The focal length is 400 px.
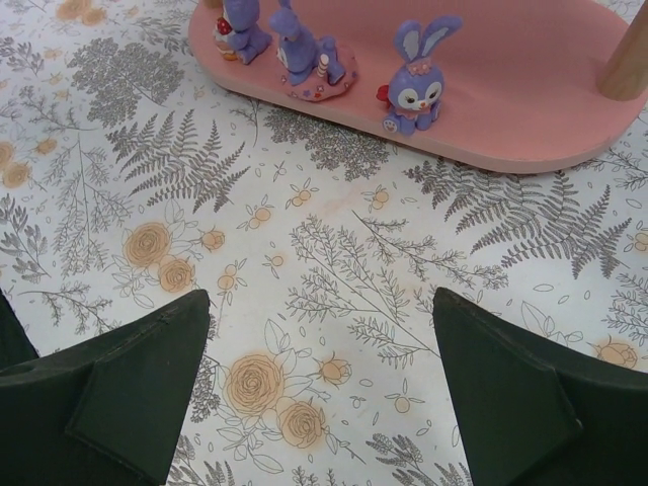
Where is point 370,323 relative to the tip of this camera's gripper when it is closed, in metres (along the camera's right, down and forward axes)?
(0.032, 0.032, 0.120)

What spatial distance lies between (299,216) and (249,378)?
125 millimetres

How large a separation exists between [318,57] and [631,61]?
20.6cm

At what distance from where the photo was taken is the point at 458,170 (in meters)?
0.30

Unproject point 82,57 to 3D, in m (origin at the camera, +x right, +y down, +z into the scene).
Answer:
(-0.269, -0.211, 0.437)

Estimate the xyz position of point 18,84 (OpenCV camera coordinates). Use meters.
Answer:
(-0.338, -0.180, 0.435)

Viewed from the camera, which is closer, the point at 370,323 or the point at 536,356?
the point at 536,356

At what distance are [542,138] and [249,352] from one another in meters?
0.25

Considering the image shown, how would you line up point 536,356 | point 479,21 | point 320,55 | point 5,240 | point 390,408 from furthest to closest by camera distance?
1. point 5,240
2. point 479,21
3. point 320,55
4. point 390,408
5. point 536,356

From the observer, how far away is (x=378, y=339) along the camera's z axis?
0.26m

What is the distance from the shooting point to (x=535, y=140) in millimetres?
273

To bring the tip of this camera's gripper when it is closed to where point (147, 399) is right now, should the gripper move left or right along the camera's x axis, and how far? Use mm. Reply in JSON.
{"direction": "left", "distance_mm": 42}

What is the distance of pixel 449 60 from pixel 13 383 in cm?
33.8

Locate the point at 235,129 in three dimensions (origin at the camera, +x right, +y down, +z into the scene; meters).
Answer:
(-0.080, -0.107, 0.358)

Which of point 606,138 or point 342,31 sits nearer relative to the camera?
point 606,138

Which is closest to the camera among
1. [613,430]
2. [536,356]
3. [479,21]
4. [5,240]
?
[613,430]

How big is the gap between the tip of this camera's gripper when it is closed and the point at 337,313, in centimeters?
13.0

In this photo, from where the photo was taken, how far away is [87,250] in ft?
1.08

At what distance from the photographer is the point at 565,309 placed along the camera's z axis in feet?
0.83

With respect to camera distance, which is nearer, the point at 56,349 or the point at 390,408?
the point at 390,408

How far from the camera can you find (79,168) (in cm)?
37.0

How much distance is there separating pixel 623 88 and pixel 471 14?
13.3 cm

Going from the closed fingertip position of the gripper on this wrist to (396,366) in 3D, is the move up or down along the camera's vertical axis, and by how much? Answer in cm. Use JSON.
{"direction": "down", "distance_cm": 5.7}

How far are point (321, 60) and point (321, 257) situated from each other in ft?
0.45

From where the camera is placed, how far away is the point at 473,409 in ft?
0.35

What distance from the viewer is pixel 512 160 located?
0.27 m

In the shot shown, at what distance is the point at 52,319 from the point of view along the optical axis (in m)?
0.31
